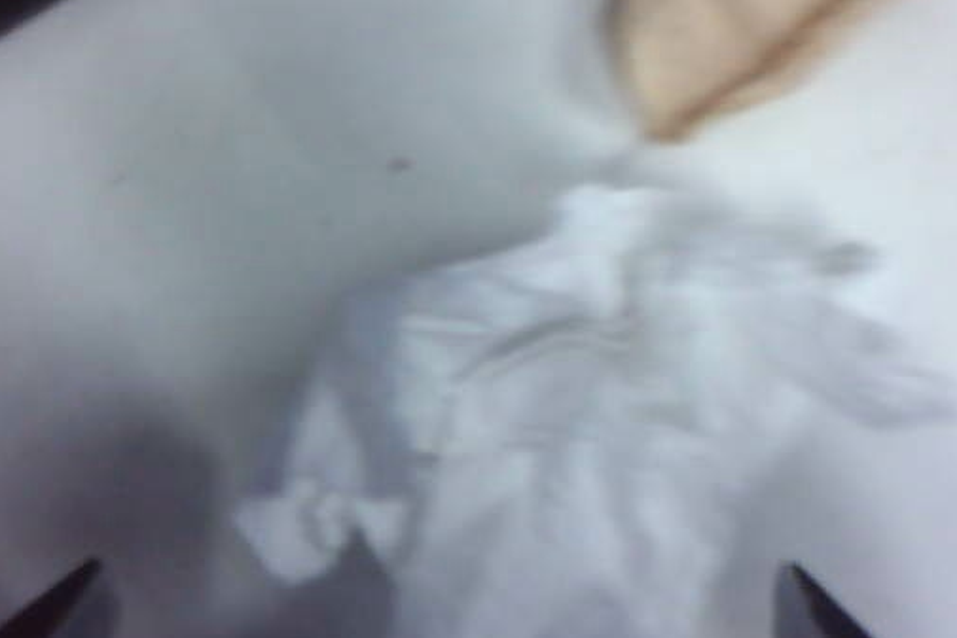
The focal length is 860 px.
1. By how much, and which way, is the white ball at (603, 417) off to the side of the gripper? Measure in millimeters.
Right 21 millimeters
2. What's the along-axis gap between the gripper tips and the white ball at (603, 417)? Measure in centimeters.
~3.9 centimeters
